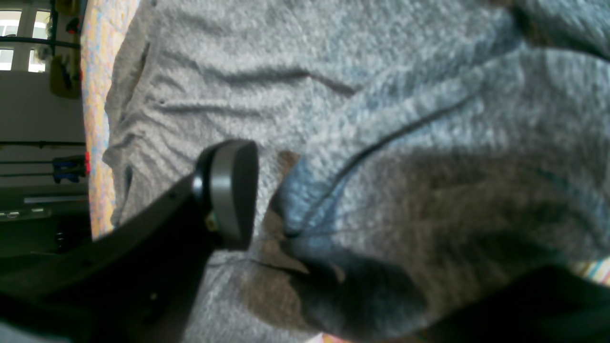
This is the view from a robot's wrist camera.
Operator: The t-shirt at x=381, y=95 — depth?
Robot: 9.1 centimetres
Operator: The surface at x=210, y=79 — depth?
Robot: 20.9 centimetres
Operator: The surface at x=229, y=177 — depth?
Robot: 8.6 centimetres
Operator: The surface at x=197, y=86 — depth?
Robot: 23.1 centimetres
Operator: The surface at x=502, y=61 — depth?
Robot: 7.8 centimetres
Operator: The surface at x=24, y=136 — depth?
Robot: 200.3 centimetres
